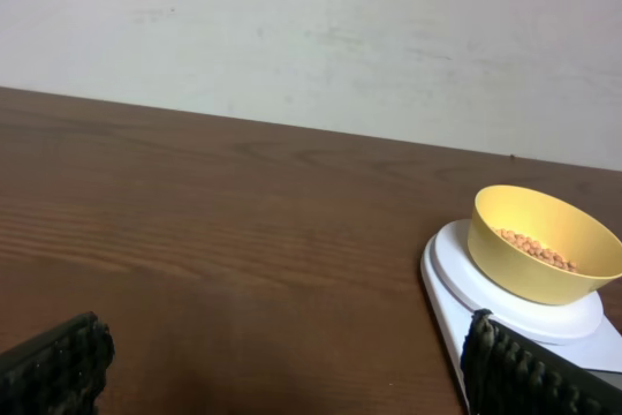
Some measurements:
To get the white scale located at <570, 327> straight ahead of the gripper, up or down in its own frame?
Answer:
To aim directly at the white scale located at <570, 327>, the end effector must shift, in its own frame, down.
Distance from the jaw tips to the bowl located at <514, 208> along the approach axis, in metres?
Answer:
0.251 metres ahead.
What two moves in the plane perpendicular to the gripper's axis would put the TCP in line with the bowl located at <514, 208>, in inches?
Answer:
The sideways and vertical offset from the gripper's axis to the bowl located at <514, 208> is 8.4 inches right and 3.3 inches down.
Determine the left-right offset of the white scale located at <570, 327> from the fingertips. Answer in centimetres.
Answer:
Should be 21.6 centimetres right.
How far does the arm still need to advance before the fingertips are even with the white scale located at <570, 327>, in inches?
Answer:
The white scale located at <570, 327> is 5.7 inches ahead.
